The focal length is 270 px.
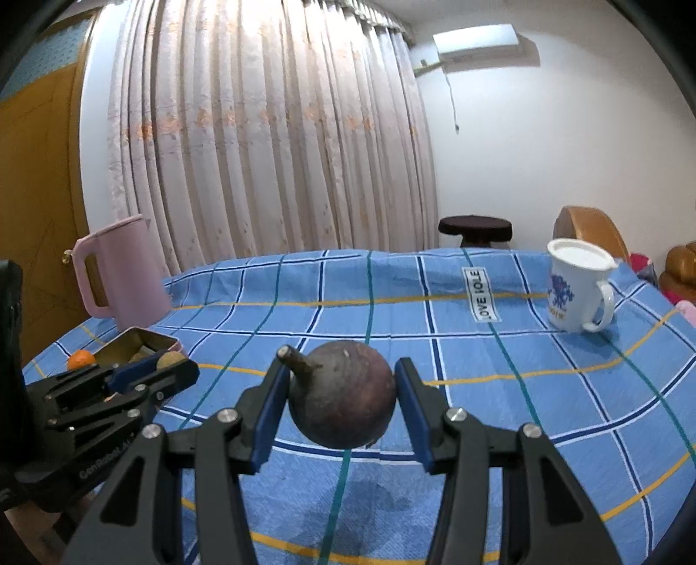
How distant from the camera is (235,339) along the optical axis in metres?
0.34

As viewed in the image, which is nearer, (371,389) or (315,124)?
(371,389)

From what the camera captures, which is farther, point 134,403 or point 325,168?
point 325,168

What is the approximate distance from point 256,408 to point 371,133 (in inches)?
77.99

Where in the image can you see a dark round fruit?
(344, 396)

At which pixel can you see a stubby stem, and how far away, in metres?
(296, 361), 0.099 metres

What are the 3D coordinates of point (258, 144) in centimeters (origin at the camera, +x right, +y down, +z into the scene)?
(-40.7, -76.5, 113.2)

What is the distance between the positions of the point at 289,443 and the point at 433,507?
117 mm

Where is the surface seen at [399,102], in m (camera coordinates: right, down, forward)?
(0.500, -1.633, 1.753)

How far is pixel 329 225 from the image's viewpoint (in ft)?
4.82

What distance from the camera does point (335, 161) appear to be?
1.43m

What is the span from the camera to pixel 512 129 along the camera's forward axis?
1.59 m

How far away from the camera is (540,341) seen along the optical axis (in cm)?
23.8

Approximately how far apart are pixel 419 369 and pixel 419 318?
0.10 metres

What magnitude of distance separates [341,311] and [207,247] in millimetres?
966

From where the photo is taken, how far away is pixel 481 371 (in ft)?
0.72

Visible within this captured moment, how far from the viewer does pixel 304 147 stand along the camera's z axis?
1.29 metres

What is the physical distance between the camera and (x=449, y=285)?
1.141ft

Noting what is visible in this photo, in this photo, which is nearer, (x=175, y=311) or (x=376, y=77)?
(x=175, y=311)
